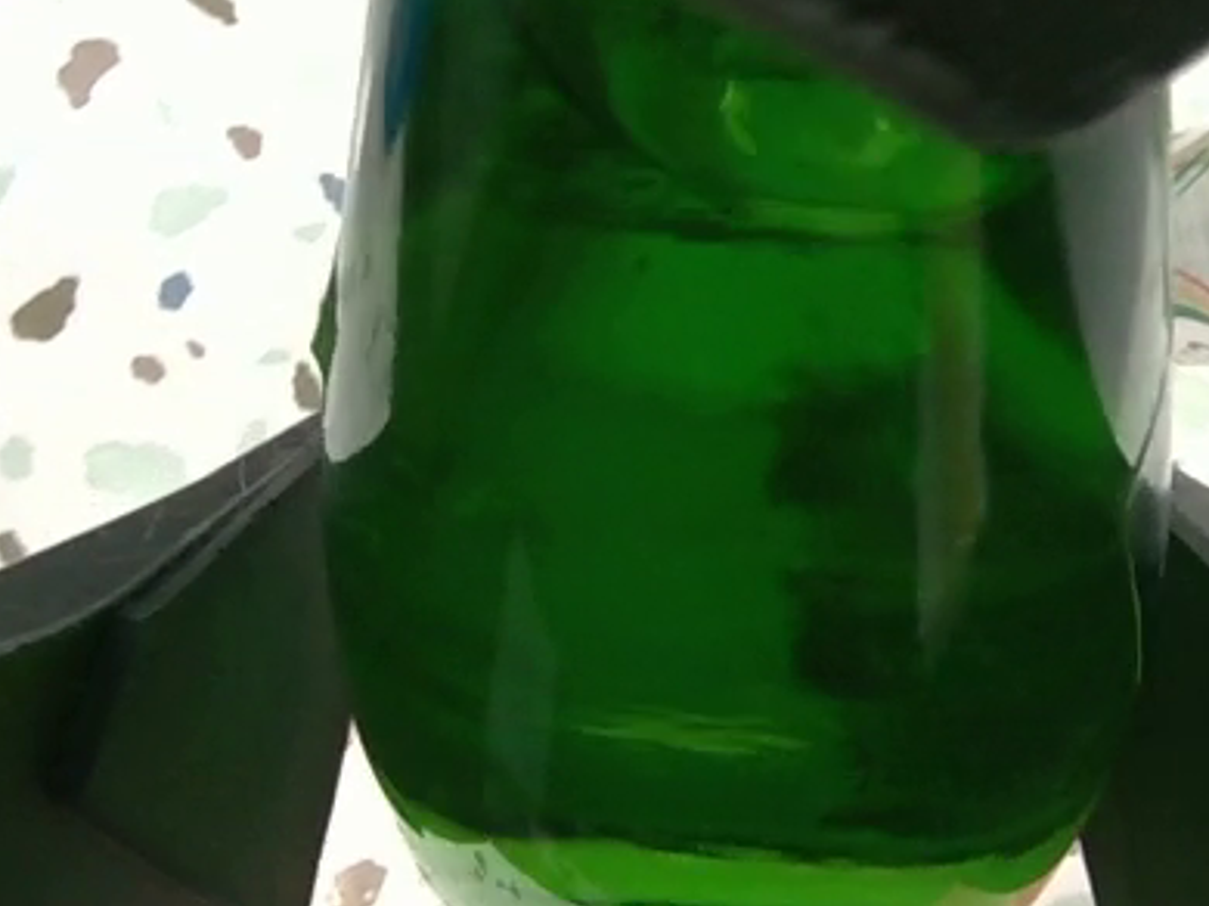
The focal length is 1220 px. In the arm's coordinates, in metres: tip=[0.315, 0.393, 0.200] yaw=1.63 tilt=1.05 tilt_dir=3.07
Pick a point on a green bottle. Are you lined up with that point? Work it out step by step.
Green bottle: pixel (754, 463)
Spot straight below the gripper: (695, 419)
Error right in the picture ≈ -0.012 m (as if seen from straight overhead; perspective puts the point's pixel right of the landing spot)
Error up in the picture ≈ -0.005 m
Picture right, in the arm's axes = (cos(yaw), sin(yaw)) = (cos(1.63), sin(1.63)) = (-0.059, 0.998)
Picture up, in the arm's axes = (-sin(yaw), cos(yaw)) = (-0.998, -0.059)
Move = error right * picture right + error up * picture up = -0.012 * (-0.059, 0.998) + (-0.005) * (-0.998, -0.059) = (0.006, -0.012) m
Target = tip + move = (0.315, 0.393) + (0.006, -0.012) = (0.321, 0.381) m
Distance to move = sqrt(0.006^2 + (-0.012)^2) = 0.013 m
Lined up (within 0.02 m)? 0.013 < 0.02, so yes
